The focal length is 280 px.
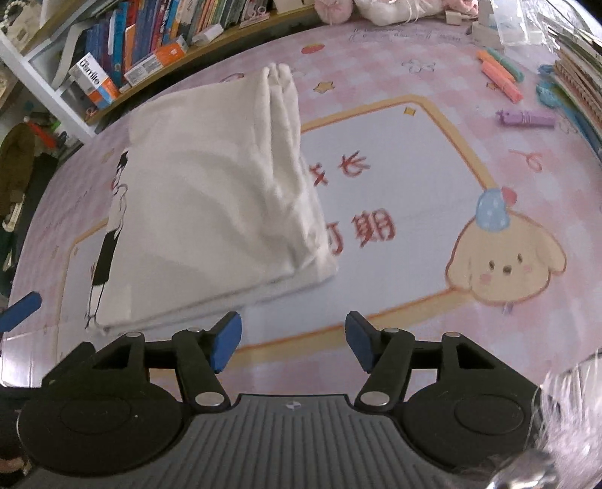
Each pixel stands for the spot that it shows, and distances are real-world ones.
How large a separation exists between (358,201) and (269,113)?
0.130 metres

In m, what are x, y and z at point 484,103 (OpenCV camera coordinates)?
(0.198, -0.150, 0.207)

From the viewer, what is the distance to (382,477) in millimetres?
34

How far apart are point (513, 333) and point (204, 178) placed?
0.264m

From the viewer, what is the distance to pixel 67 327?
25.7 centimetres

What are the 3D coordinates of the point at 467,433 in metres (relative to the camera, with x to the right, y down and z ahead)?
(0.036, 0.037, 0.039)

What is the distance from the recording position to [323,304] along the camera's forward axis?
178 mm

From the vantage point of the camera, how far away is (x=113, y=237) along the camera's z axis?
26.2 centimetres

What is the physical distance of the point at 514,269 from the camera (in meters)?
0.142

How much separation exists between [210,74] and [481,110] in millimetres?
440

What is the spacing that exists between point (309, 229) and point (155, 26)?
594 millimetres

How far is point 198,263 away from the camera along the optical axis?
0.202 metres

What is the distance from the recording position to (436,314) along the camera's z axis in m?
0.151

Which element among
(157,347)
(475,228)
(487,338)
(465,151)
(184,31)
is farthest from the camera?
(184,31)

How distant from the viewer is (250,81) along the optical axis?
0.295 meters

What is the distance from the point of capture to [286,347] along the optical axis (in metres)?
0.172

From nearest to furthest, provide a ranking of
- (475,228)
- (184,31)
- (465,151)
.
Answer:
(475,228) → (465,151) → (184,31)

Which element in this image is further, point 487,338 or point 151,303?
point 151,303

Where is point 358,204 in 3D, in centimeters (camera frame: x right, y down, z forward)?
(5.0, -3.4, 20.2)

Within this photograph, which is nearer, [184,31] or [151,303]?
[151,303]

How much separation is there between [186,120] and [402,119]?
0.817 feet

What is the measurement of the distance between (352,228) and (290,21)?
18.80 inches

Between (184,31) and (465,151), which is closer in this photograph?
(465,151)
